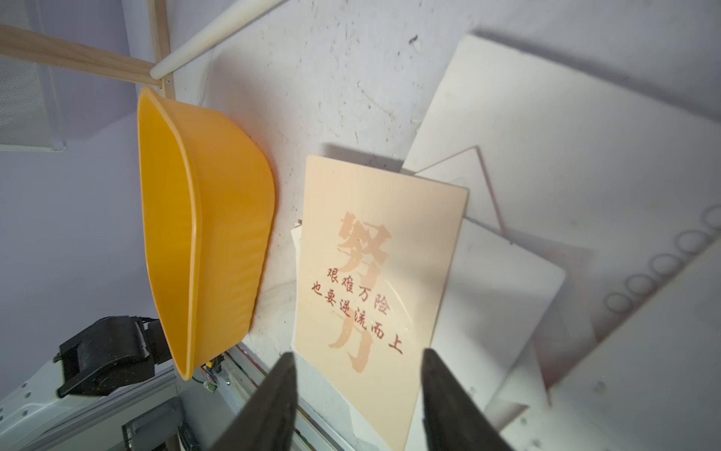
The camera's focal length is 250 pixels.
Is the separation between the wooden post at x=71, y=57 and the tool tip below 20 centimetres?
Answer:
No
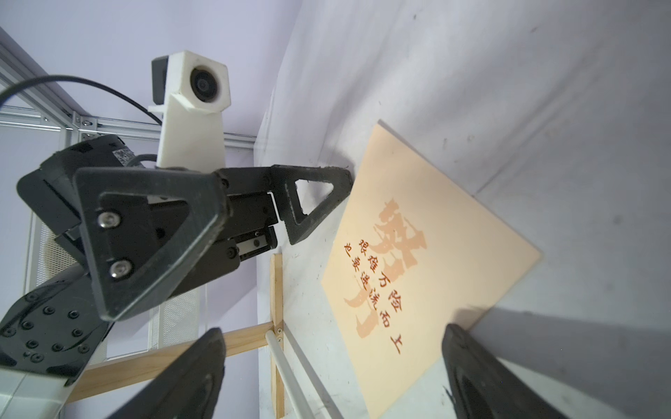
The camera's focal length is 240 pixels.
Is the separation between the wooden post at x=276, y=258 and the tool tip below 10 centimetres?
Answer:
No
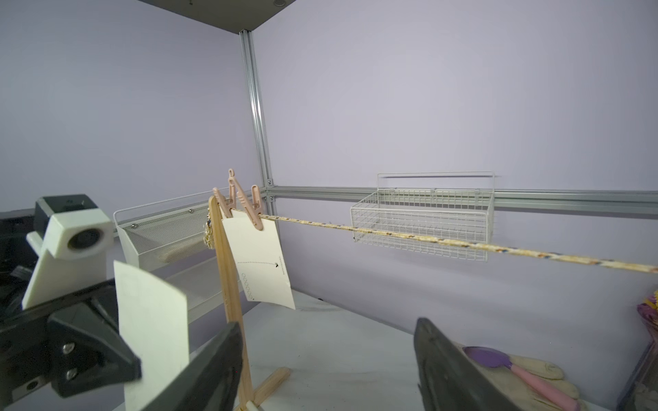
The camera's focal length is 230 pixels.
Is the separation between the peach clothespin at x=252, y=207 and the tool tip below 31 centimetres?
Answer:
Yes
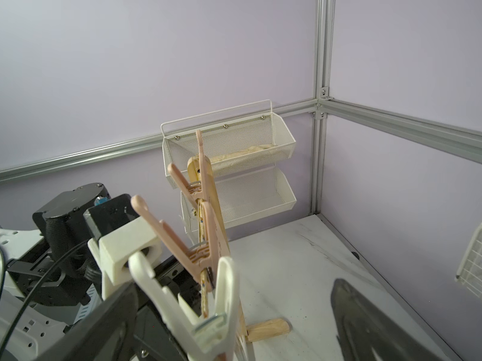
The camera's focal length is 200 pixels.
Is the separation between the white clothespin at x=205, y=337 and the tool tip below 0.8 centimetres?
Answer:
No
